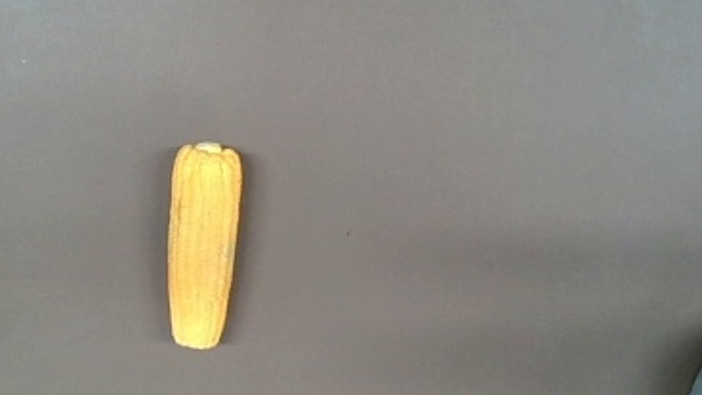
Planning a pinch grasp: is the yellow ribbed corn cob at x=205, y=197 narrower than the 2 cm finger gap? Yes or no?
No.
longest dimension the yellow ribbed corn cob at x=205, y=197
around 15.4 cm
Quick one: depth of the yellow ribbed corn cob at x=205, y=197?
Roughly 52.8 cm.
